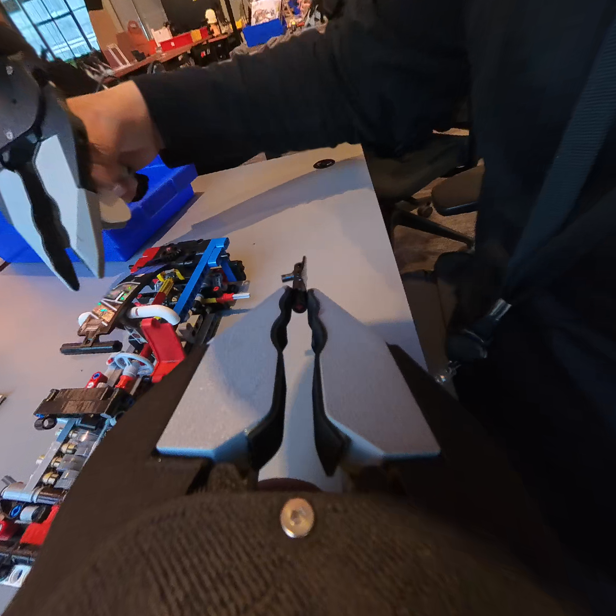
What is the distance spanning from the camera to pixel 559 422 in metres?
0.17

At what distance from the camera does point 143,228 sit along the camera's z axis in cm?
38.3

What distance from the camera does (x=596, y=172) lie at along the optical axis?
0.466ft

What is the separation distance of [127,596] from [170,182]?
18.76 inches

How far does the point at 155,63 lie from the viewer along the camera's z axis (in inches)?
119.25

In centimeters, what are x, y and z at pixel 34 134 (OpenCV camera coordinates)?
(-19.8, -12.4, 20.7)

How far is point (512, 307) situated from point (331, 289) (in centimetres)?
13.4

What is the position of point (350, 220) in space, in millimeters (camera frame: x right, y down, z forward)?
(49, -100, 338)

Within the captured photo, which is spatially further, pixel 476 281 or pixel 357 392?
pixel 476 281

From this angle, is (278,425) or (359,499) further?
(278,425)

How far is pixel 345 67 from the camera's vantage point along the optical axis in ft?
0.98

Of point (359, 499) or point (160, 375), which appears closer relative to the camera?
point (359, 499)

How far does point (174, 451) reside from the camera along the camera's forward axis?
0.204 feet

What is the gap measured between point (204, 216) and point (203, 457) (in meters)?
0.42

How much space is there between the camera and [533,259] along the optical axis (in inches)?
6.73

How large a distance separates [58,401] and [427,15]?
1.276 ft

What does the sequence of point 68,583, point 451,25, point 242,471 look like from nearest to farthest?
point 68,583 → point 242,471 → point 451,25

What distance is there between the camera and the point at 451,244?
1.31m

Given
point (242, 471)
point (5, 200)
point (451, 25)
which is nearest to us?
point (242, 471)

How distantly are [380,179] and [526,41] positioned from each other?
77.6 cm

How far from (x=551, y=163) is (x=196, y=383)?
0.701 ft

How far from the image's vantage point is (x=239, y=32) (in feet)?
12.78

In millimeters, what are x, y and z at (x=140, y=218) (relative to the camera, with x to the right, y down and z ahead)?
(-220, -116, 376)
